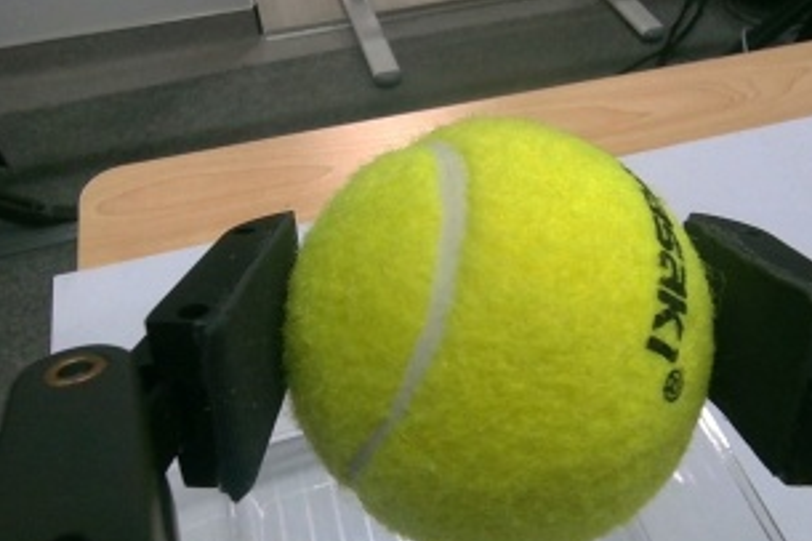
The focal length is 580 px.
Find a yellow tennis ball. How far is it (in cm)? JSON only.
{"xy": [496, 331], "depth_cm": 5.8}
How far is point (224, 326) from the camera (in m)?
0.072
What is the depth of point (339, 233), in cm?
7.1
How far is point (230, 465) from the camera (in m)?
0.077
